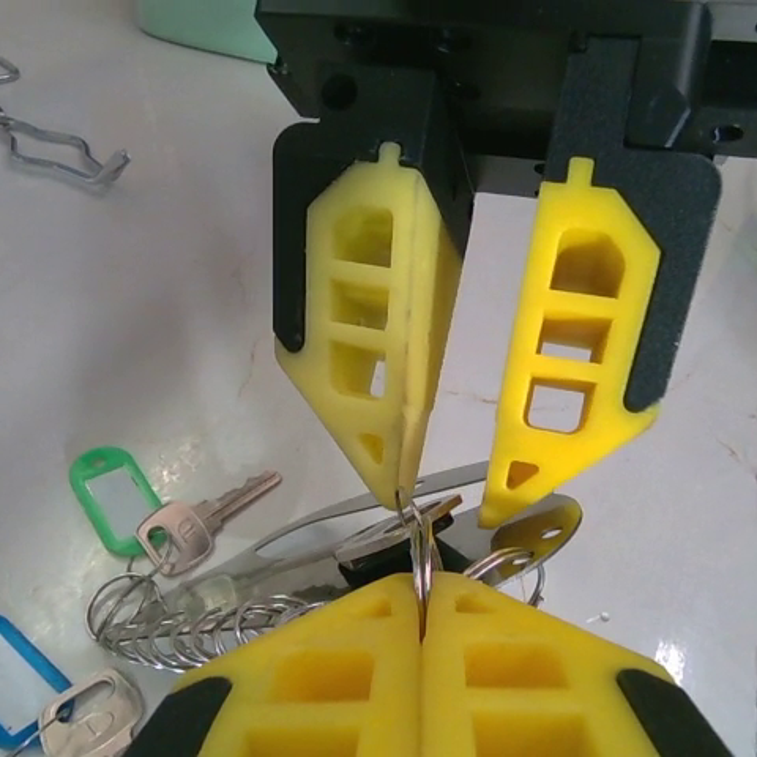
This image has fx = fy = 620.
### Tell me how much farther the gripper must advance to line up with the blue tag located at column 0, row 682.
Roughly 2.0 inches

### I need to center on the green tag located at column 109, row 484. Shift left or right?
Left

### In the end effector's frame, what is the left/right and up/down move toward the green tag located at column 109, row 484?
4.5 inches to the left; 2.4 inches down

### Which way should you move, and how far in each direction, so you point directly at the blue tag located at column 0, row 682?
4.7 inches to the left; 3.3 inches down

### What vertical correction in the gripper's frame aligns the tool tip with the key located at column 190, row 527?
2.7 inches down

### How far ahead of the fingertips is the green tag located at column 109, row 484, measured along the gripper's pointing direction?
Roughly 4.5 inches

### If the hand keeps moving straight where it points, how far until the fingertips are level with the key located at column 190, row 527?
Roughly 4.0 inches

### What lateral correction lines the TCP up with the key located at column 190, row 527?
3.2 inches to the left

